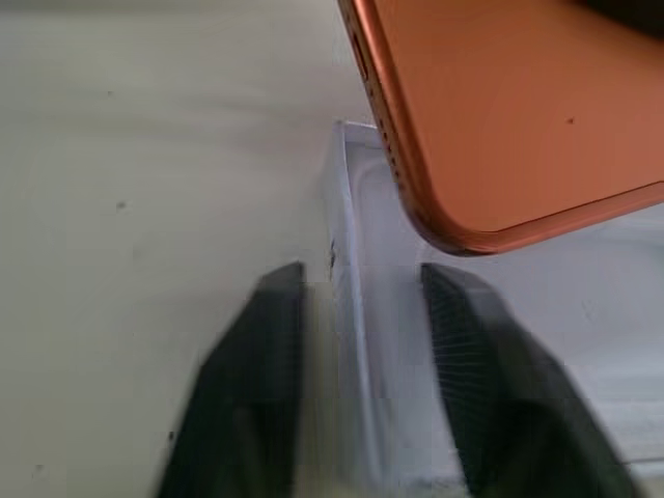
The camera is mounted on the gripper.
What's the camera's distance to the surface at (354, 372)? Measure in m. A rough figure will do. Just the number.
=> 0.09
Find any box wall. Give the pixel, then the depth in m. If it isn't there, say "unknown".
=> (348, 343), 0.09 m
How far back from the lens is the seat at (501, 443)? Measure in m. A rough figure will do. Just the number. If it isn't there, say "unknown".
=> unknown
Please tell me the depth of the surface at (243, 260) as seen from the camera. Measure in m. A rough figure will do. Just the number.
=> 0.11
